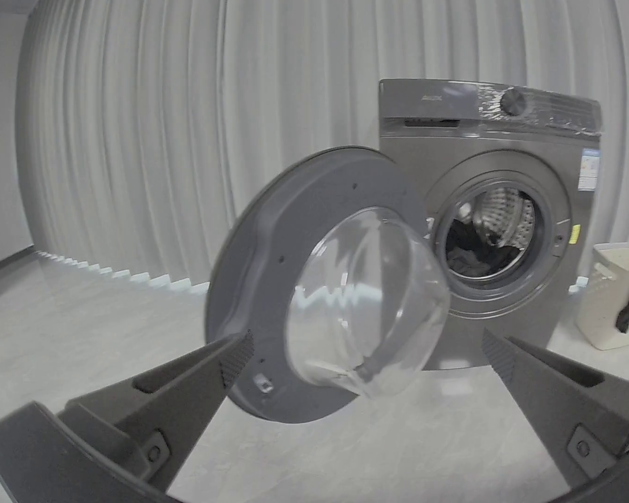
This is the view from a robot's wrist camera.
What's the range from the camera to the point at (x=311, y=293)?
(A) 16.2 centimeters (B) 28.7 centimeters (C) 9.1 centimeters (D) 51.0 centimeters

(B)

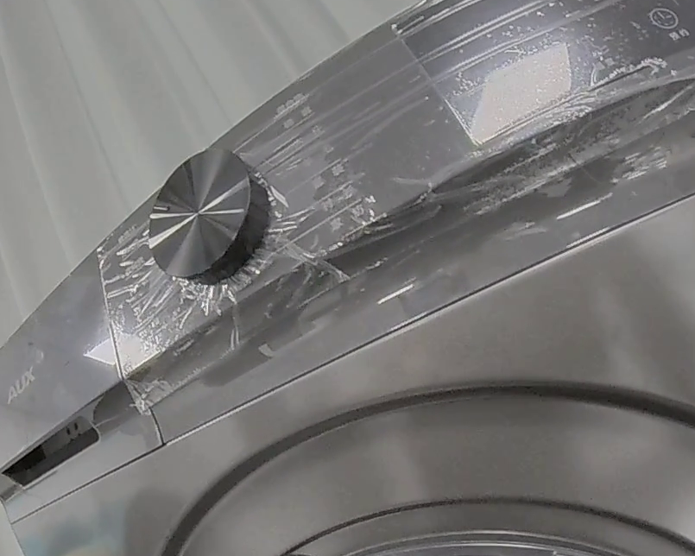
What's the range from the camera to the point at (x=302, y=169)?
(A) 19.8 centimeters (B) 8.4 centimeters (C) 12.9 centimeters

(A)

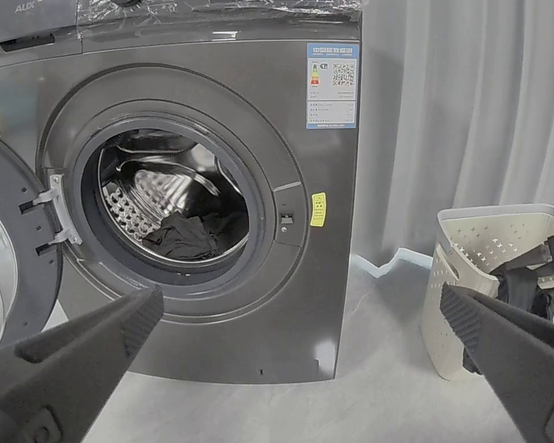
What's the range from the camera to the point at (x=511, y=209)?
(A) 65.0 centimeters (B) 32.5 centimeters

(A)

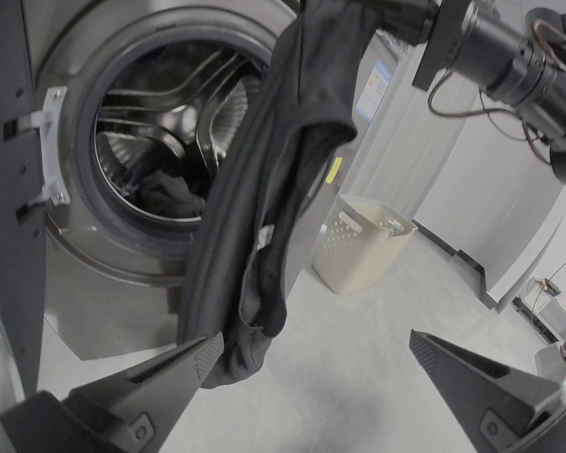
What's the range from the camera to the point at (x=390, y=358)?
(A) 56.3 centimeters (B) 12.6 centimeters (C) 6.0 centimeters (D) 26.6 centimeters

(A)

